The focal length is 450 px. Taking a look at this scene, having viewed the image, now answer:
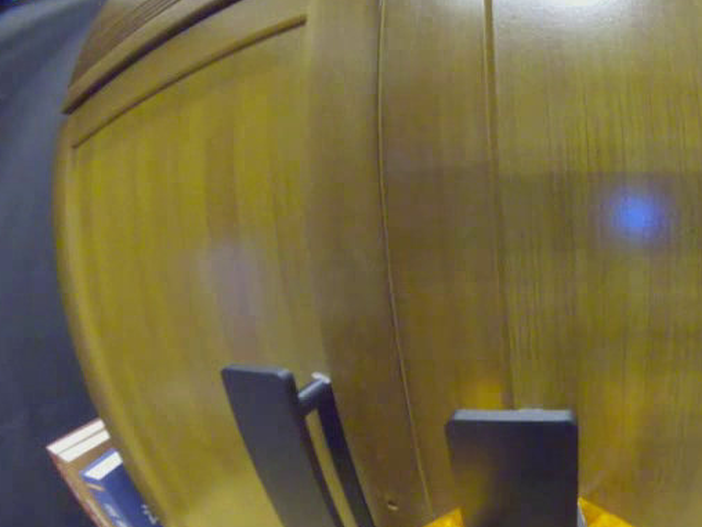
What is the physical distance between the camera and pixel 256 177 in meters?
0.161

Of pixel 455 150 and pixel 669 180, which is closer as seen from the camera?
pixel 669 180

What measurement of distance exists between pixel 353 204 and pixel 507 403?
8.6cm

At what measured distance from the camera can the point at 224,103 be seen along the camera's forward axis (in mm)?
168

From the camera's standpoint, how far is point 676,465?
95 millimetres

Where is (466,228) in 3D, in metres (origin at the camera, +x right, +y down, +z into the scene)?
(0.032, -0.011, 0.122)

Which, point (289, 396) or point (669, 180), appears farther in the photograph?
point (289, 396)

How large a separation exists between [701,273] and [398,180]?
0.092 metres

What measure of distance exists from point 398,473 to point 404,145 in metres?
0.131

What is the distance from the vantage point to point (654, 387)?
0.321ft

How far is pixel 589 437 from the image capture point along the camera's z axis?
110mm

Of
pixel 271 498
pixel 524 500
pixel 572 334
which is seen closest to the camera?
pixel 524 500

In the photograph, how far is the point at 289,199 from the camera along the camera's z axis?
15.4cm

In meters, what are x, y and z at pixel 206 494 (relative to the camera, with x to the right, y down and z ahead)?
(-0.104, 0.148, 0.231)

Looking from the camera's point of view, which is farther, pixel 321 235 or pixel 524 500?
pixel 321 235

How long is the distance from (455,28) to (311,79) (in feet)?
0.170

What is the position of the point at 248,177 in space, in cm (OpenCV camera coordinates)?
(-4.1, -3.7, 16.4)

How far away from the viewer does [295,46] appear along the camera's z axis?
0.484ft

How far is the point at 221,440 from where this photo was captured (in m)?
0.205

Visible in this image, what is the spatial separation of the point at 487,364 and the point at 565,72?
10.0 cm

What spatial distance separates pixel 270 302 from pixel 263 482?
2.90 inches

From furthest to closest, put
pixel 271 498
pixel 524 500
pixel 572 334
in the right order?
pixel 271 498 > pixel 572 334 > pixel 524 500

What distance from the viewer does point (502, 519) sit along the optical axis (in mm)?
88
